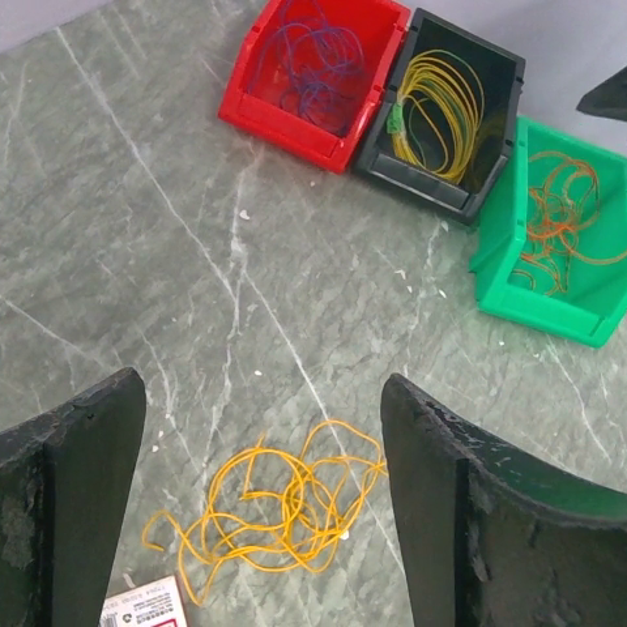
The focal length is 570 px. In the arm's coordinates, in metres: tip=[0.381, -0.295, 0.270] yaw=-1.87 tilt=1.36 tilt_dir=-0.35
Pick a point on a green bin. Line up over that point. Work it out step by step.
Green bin: at (580, 314)
Going straight down, the gripper lands at: (182, 514)
Offset right in the picture ≈ 0.316 m
Offset up in the picture ≈ 0.167 m
Picture right, in the arm's axes = (cos(yaw), sin(yaw)) = (cos(-1.87), sin(-1.87)) = (-0.295, -0.956)
Picture up, in the arm's axes = (-sin(yaw), cos(yaw)) = (0.956, -0.295)
Move = offset right * picture right + offset up * picture up = 0.316 * (-0.295, -0.956) + 0.167 * (0.956, -0.295) = (0.066, -0.351) m
Target = tip + move = (0.381, -0.295) + (0.066, -0.351) = (0.447, -0.646) m
Length of the move = sqrt(0.066^2 + (-0.351)^2) = 0.357 m
Lined up before the move (within 0.02 m)? 0.357 >= 0.02, so no
